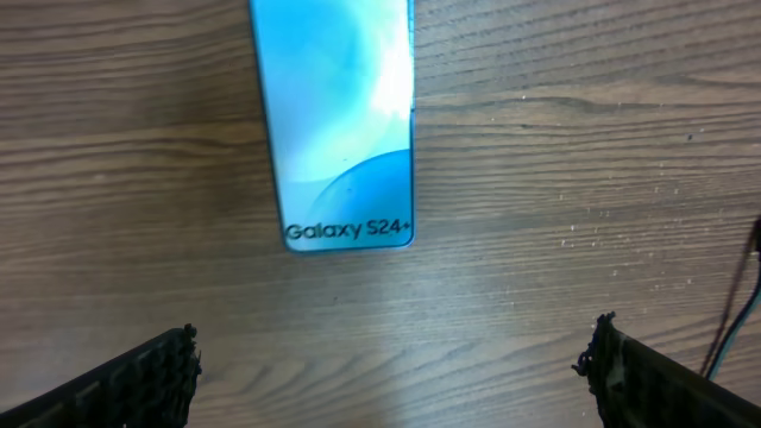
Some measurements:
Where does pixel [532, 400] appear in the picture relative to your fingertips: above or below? In the picture, pixel [532, 400] is below the fingertips.
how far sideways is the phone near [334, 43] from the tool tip Estimate: 0.022 m to the left.
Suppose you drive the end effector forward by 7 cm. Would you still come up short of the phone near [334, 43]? Yes.
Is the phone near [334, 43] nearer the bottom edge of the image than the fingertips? No.
